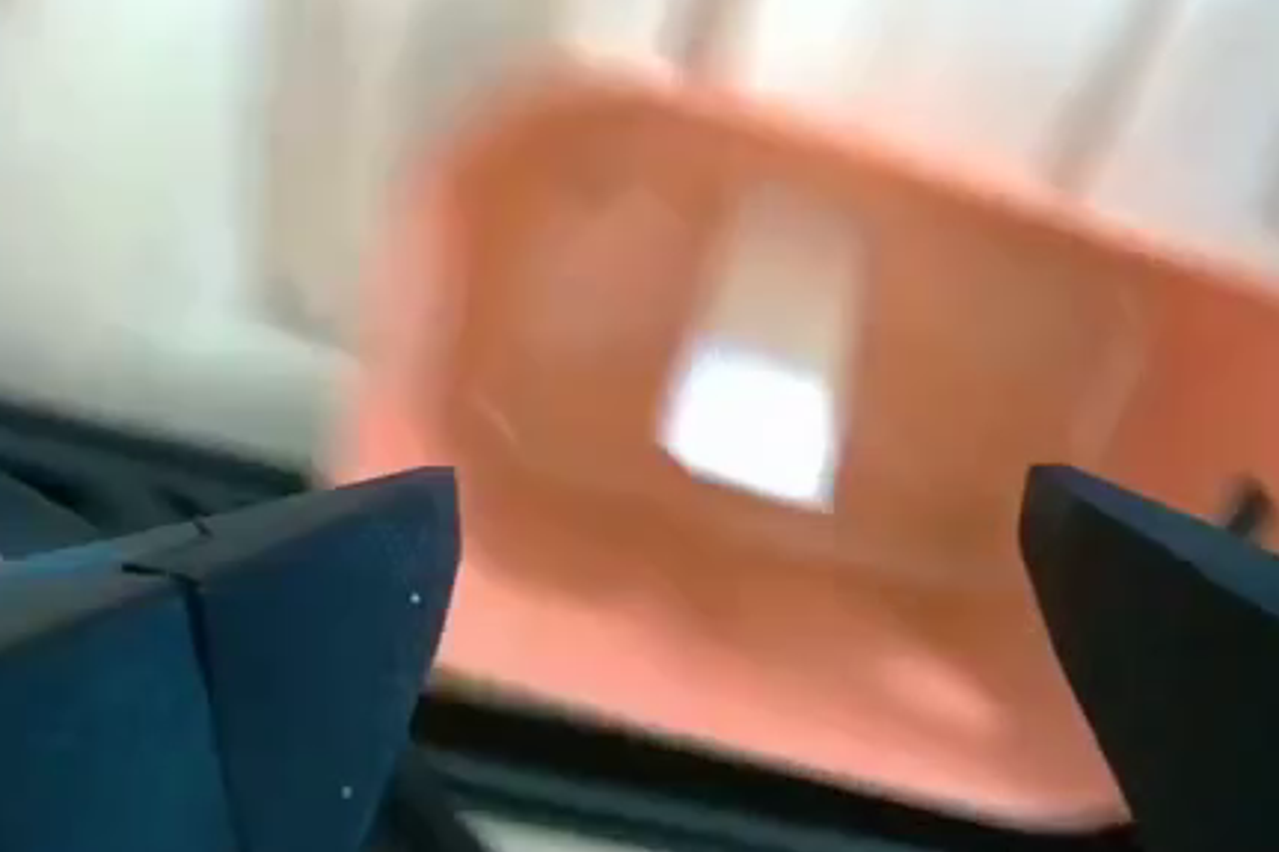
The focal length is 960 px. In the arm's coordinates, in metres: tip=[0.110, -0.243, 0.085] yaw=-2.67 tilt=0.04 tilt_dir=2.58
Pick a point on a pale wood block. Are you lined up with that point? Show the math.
Pale wood block: at (755, 408)
Where the gripper would land: (693, 265)
Error right in the image ≈ 0.013 m
Error up in the image ≈ -0.030 m
Image right, in the arm's axes = (cos(yaw), sin(yaw)) = (cos(-2.67), sin(-2.67)) = (-0.891, -0.454)
Image up, in the arm's axes = (-sin(yaw), cos(yaw)) = (0.454, -0.891)
Move = error right × image right + error up × image up = 0.013 × (-0.891, -0.454) + (-0.030) × (0.454, -0.891) = (-0.025, 0.021) m
Target = tip + move = (0.110, -0.243) + (-0.025, 0.021) = (0.085, -0.222) m
Distance to move = √((-0.025)² + 0.021²) = 0.033 m
Lined up (within 0.02 m)? 0.033 ≥ 0.02, so no
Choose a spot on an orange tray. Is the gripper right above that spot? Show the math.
Orange tray: at (885, 423)
Where the gripper would land: (693, 265)
Error right in the image ≈ 0.040 m
Error up in the image ≈ -0.033 m
Image right, in the arm's axes = (cos(yaw), sin(yaw)) = (cos(-2.67), sin(-2.67)) = (-0.891, -0.454)
Image up, in the arm's axes = (-sin(yaw), cos(yaw)) = (0.454, -0.891)
Move = error right × image right + error up × image up = 0.040 × (-0.891, -0.454) + (-0.033) × (0.454, -0.891) = (-0.051, 0.011) m
Target = tip + move = (0.110, -0.243) + (-0.051, 0.011) = (0.059, -0.232) m
Distance to move = √((-0.051)² + 0.011²) = 0.052 m
Lined up (within 0.02 m)? 0.052 ≥ 0.02, so no
